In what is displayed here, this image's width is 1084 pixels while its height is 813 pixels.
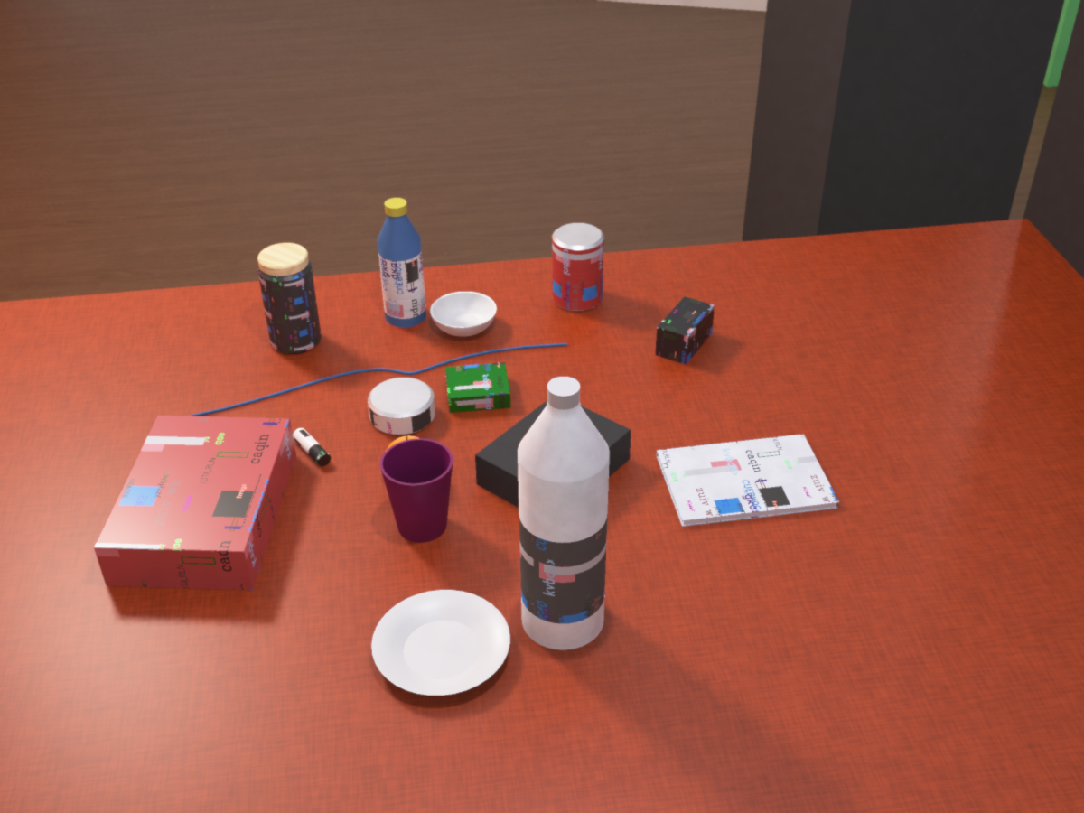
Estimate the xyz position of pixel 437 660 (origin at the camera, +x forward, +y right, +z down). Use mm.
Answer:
(1258, -108, 262)

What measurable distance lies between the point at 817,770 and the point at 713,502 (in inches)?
14.60

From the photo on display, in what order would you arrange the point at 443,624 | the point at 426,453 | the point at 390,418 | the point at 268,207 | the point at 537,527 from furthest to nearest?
the point at 268,207
the point at 390,418
the point at 426,453
the point at 443,624
the point at 537,527

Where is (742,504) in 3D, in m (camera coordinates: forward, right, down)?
(1.434, 0.235, 0.115)

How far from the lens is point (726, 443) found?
1523 millimetres

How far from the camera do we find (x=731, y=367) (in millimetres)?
1669

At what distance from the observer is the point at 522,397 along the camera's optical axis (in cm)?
161.7

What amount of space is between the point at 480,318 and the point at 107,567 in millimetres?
650

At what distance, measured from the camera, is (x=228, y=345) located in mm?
1719

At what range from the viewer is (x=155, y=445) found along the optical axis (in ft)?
4.76

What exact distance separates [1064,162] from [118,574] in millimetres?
1478

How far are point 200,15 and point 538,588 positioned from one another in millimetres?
4001

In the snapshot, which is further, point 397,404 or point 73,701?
point 397,404

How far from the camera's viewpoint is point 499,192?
11.434ft

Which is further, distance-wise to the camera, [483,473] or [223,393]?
[223,393]

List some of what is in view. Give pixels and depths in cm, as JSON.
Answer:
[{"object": "can", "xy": [577, 266], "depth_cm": 173.0}, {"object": "box", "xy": [478, 387], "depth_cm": 159.4}]

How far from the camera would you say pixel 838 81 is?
246.6 centimetres

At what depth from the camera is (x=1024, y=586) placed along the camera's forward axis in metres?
1.34
